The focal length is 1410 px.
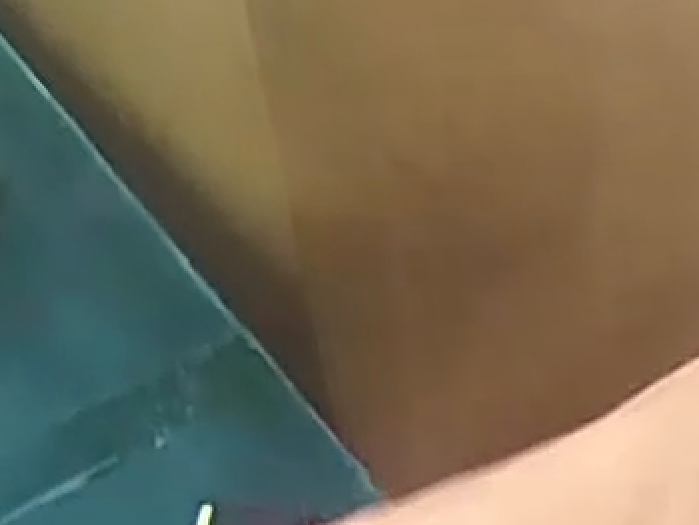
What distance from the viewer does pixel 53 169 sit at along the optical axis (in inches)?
21.53

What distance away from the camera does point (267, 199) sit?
542 millimetres

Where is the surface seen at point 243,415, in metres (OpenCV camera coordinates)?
(-0.034, 0.049, 0.459)

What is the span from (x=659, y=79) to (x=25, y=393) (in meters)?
0.273

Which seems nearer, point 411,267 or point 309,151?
point 309,151

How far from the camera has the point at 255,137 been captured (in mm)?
516

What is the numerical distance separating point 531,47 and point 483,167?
2.27 inches

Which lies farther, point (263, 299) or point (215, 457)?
point (263, 299)

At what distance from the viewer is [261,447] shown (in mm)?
449

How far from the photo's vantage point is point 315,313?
592 mm

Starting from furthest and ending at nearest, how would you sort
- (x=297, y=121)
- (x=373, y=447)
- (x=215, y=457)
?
(x=373, y=447) > (x=297, y=121) > (x=215, y=457)

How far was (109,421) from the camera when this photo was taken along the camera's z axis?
45.9 centimetres

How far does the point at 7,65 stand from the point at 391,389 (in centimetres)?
21.3

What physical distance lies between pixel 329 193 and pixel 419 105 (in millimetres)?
47

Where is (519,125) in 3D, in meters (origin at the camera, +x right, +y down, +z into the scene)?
(0.067, -0.054, 0.553)

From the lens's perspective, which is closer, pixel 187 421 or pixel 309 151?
pixel 187 421

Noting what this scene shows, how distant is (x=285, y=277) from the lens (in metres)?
0.579

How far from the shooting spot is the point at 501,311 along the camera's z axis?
0.623 metres

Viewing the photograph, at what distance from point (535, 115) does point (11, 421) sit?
0.229m

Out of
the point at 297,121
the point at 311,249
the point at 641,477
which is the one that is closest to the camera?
the point at 641,477

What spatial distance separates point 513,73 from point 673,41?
2.78 inches

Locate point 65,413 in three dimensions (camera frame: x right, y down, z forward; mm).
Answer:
(-92, 49, 469)

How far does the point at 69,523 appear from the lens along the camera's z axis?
1.426 feet
